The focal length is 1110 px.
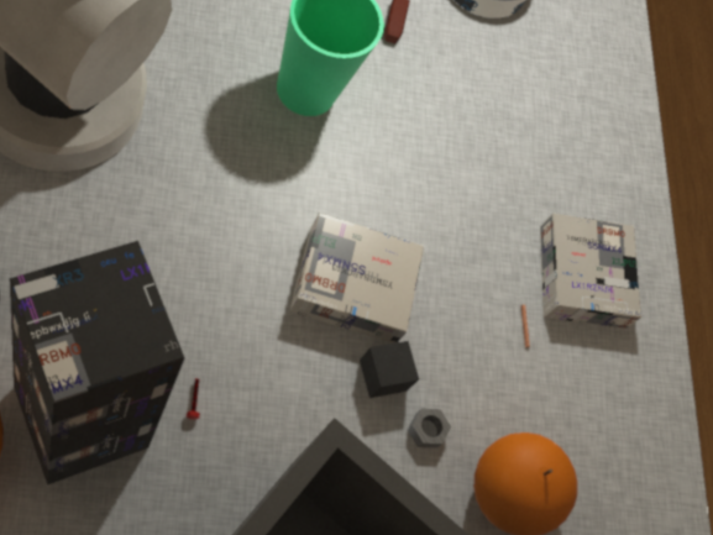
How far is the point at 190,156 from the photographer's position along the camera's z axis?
0.865 meters

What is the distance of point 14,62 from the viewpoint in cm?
76.5

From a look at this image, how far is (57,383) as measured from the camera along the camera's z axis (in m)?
0.567

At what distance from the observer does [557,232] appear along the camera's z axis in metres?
0.894

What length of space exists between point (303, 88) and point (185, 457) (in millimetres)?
297

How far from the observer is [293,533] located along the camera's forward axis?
30.34 inches

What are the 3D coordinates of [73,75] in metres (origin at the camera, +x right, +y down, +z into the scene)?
(-0.180, -0.122, 0.701)

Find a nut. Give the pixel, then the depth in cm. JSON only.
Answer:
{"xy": [436, 420], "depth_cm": 82.6}

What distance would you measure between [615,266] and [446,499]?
0.774 ft

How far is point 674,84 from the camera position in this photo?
2.002m

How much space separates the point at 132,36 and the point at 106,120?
0.332 feet

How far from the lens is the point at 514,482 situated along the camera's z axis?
76.5 cm

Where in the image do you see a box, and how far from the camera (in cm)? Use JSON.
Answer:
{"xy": [92, 358], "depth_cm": 57.6}

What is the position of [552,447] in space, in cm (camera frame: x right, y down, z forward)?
(13.6, 12.5, 78.3)

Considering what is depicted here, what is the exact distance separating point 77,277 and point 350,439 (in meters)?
0.199

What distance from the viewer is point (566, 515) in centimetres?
77.9
